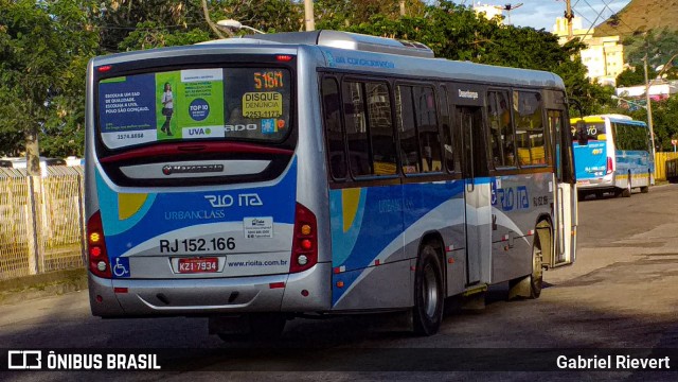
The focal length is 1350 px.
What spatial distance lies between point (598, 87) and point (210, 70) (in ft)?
178

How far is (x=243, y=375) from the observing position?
10602mm

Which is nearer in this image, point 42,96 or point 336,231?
point 336,231

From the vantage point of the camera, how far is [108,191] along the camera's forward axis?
11422 mm

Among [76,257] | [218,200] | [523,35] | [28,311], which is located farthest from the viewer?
[523,35]

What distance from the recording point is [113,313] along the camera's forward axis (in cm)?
1134

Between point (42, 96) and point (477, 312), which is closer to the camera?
point (477, 312)

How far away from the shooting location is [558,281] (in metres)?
19.1

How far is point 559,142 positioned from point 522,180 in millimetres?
2074

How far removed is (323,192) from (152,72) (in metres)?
1.81

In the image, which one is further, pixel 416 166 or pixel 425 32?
pixel 425 32

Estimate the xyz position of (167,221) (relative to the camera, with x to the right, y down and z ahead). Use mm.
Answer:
(-1408, 249, 11141)

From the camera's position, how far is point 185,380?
10.4 metres

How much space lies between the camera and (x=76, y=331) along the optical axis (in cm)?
1484

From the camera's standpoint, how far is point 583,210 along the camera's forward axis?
144 feet

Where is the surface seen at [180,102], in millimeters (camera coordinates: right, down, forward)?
(-1312, -733, 11211)

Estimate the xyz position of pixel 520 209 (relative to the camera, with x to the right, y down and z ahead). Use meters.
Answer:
(2.18, 0.22, 16.25)

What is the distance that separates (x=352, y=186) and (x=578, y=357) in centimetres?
237

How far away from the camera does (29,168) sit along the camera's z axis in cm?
4956

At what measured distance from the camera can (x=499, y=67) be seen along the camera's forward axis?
16266mm

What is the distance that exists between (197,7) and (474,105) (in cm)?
5723

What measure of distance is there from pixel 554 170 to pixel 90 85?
782 centimetres

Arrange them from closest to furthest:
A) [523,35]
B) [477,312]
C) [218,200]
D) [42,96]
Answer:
[218,200], [477,312], [42,96], [523,35]
